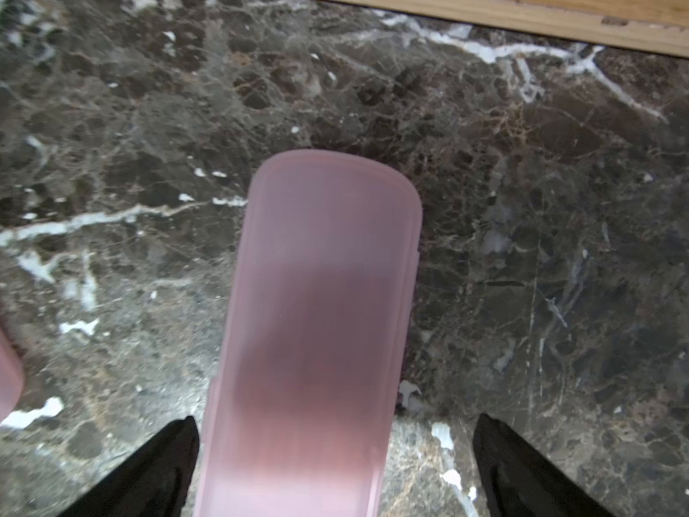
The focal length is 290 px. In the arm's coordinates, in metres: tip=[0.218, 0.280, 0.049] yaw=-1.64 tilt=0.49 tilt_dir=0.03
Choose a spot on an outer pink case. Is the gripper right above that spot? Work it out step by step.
Outer pink case: pixel (303, 388)
Where the gripper would land: (338, 382)
Offset right in the image ≈ -0.016 m
Offset up in the image ≈ -0.003 m
Image right, in the arm's axes = (cos(yaw), sin(yaw)) = (cos(-1.64), sin(-1.64)) = (-0.069, -0.998)
Image up, in the arm's axes = (-sin(yaw), cos(yaw)) = (0.998, -0.069)
Move = offset right × image right + offset up × image up = -0.016 × (-0.069, -0.998) + (-0.003) × (0.998, -0.069) = (-0.002, 0.016) m
Goal = tip + move = (0.218, 0.280) + (-0.002, 0.016) = (0.216, 0.296) m
Length of the move = √((-0.002)² + 0.016²) = 0.016 m
Lined up (within 0.02 m)? 0.016 < 0.02, so yes
